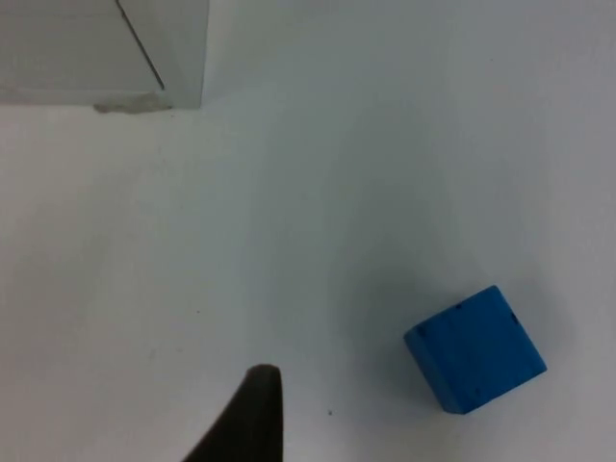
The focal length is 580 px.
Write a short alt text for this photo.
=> A blue block on a pale surface seen from above.
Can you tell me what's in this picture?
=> A blue block sits on a pale surface, with a dark pointed shape at the bottom edge and part of a light grey boxy object in the top left corner.
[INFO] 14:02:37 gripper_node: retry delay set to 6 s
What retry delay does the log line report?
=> The retry delay is 6 s.
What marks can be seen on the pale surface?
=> A few small dark specks
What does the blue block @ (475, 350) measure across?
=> 0.062 m
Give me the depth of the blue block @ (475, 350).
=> 0.302 m
